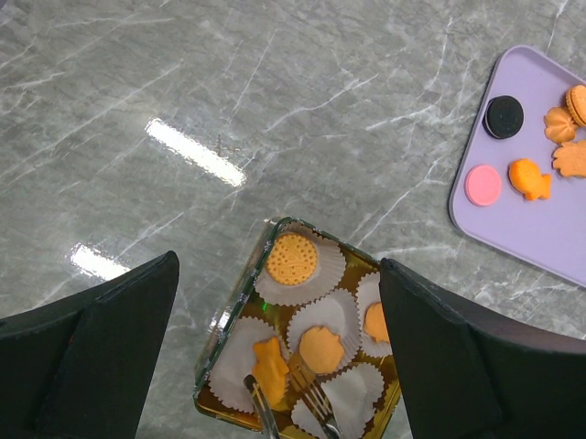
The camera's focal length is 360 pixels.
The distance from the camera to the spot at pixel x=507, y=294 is 40.9 cm.
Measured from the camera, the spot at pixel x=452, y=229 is 38.8 cm away.
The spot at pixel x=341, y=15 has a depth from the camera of 34.9 cm.
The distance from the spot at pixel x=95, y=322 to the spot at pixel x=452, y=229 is 37.5 cm.
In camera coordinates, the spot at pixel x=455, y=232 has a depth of 38.8 cm.
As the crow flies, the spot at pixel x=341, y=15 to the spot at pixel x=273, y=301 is 28.3 cm.
